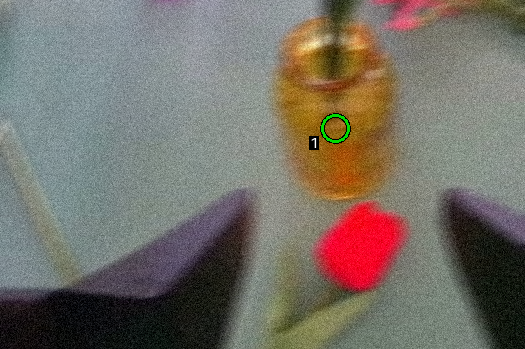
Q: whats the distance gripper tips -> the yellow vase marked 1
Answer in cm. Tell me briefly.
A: The yellow vase marked 1 is located 6.7 cm from the end effector's fingertips.
